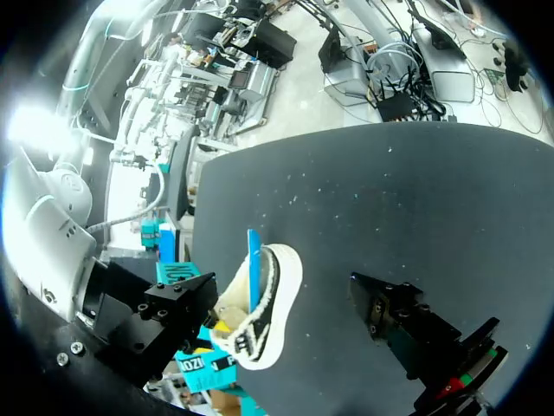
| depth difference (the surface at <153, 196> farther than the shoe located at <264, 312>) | 157 centimetres |
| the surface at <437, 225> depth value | 12 centimetres |
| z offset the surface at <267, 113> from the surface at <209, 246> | 117 centimetres |
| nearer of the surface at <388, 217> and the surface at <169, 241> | The surface at <388, 217> |
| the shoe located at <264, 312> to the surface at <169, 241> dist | 139 centimetres |
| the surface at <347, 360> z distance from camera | 17 centimetres |
